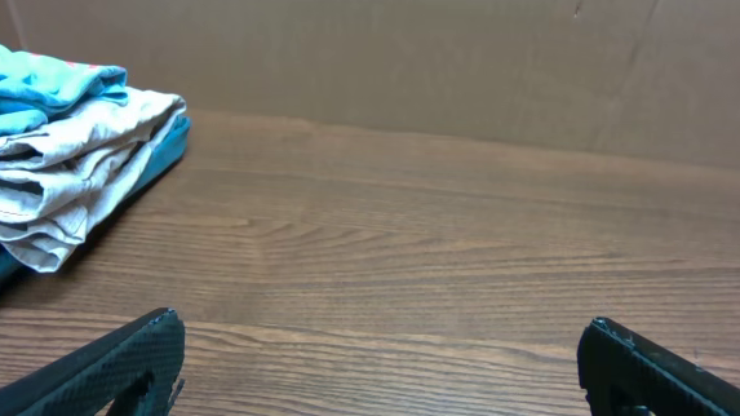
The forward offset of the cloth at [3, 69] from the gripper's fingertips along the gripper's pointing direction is ten inches.
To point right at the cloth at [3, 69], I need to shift eleven inches to the left and one inch up.
